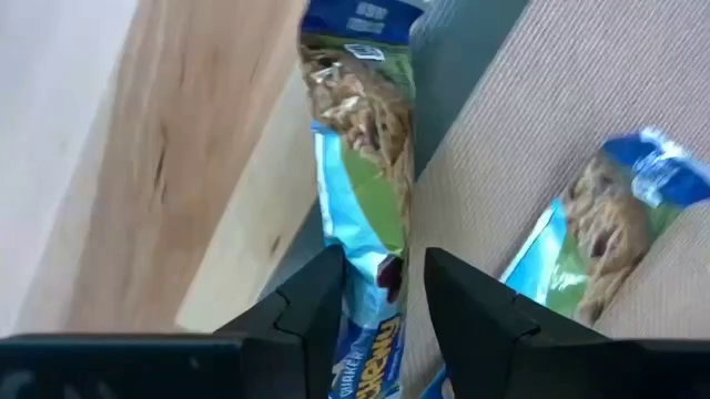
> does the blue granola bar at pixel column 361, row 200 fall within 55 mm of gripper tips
Yes
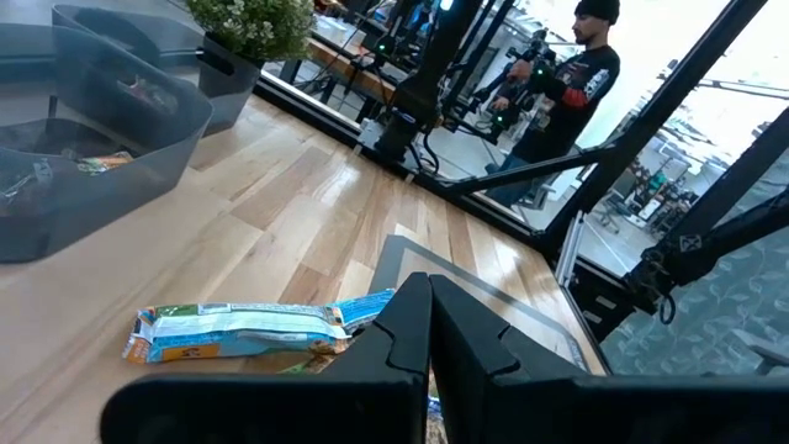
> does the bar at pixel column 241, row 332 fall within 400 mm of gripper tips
Yes
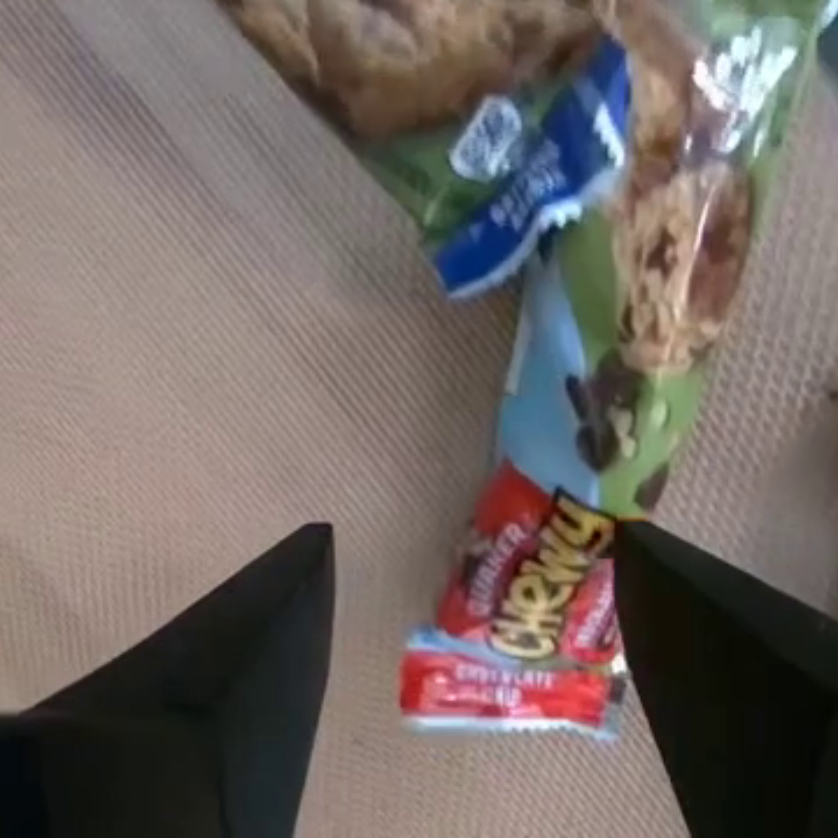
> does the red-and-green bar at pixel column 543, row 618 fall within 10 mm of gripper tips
No
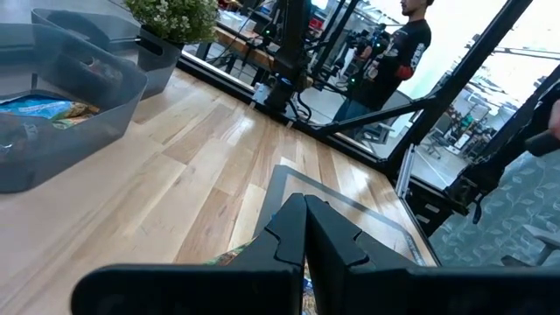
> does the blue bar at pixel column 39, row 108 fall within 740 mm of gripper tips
Yes
